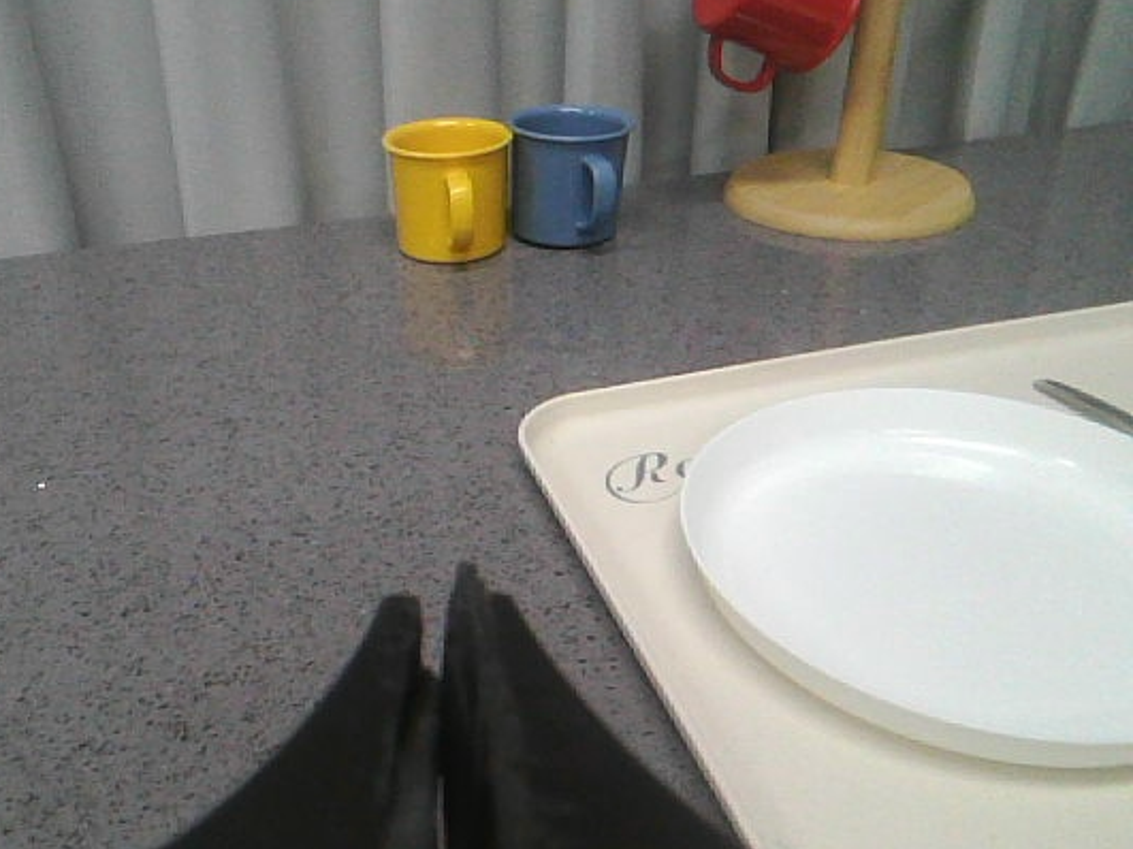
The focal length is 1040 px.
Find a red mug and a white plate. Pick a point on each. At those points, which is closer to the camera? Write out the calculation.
Red mug: pixel (788, 13), depth ≈ 57.5 cm
White plate: pixel (916, 551), depth ≈ 36.2 cm
Depths: 36.2 < 57.5
Closer to the camera: white plate
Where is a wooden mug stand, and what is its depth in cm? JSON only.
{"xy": [850, 190], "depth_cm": 66.1}
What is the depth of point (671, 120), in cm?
73.1
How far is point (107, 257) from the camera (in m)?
0.654
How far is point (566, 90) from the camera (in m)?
0.696
